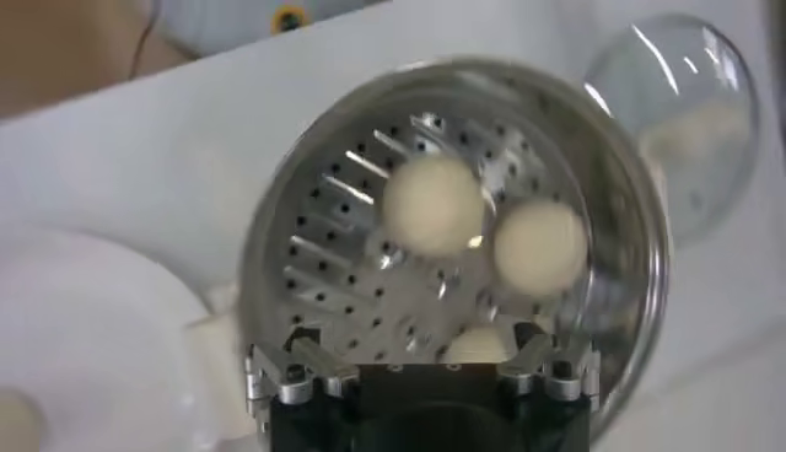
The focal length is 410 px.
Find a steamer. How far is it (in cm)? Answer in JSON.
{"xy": [640, 247], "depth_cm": 30.6}
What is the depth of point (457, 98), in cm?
31.1
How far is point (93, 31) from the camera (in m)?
1.006
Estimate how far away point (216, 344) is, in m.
0.248
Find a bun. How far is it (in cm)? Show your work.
Pixel: (432, 203)
Opposite edges: (382, 205), (484, 205)
Apparent span = 484 − 382 = 102 px
True span ≈ 7.5 cm
Depth = focal length × true span ÷ apparent span = 410 × 7.5 ÷ 102 = 30.1 cm
